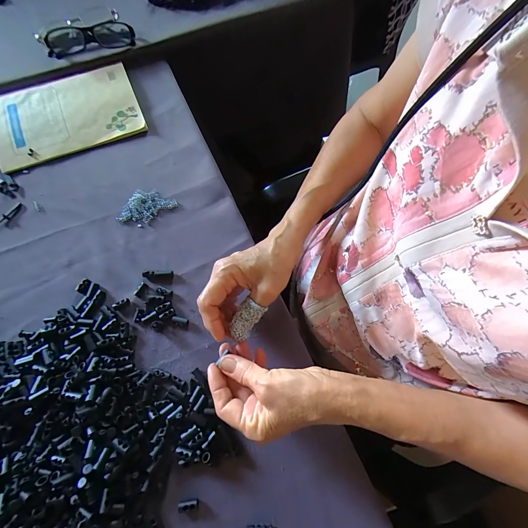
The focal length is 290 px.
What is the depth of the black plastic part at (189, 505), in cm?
27.4
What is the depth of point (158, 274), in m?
0.35
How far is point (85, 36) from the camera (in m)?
0.43
